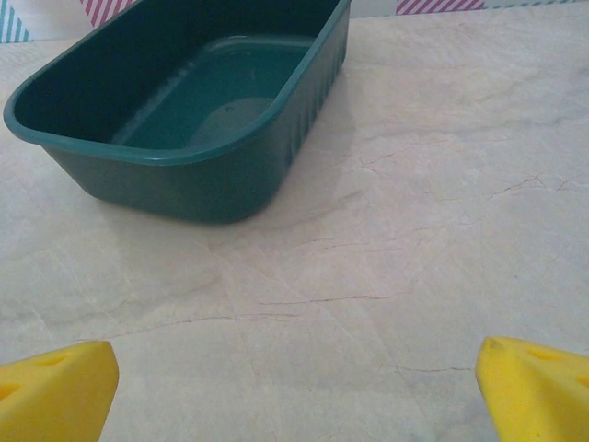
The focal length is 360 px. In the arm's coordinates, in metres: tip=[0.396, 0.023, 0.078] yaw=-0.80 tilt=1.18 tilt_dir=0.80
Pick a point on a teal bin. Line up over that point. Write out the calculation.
Teal bin: pixel (179, 112)
Going straight down, the gripper lands at: (311, 420)
Gap right in the image: about -0.097 m
Gap up in the image: about 0.223 m
Image right, in the arm's axes = (cos(yaw), sin(yaw)) = (cos(-0.80), sin(-0.80)) = (0.697, -0.717)
Image up, in the arm's axes = (-sin(yaw), cos(yaw)) = (0.717, 0.697)
Move = gap right * image right + gap up * image up = -0.097 * (0.697, -0.717) + 0.223 * (0.717, 0.697) = (0.092, 0.225) m
Target = tip + move = (0.396, 0.023) + (0.092, 0.225) = (0.488, 0.248) m
Length of the move = sqrt(0.092^2 + 0.225^2) = 0.243 m
Lined up before moving (within 0.02 m)? 0.243 >= 0.02, so no
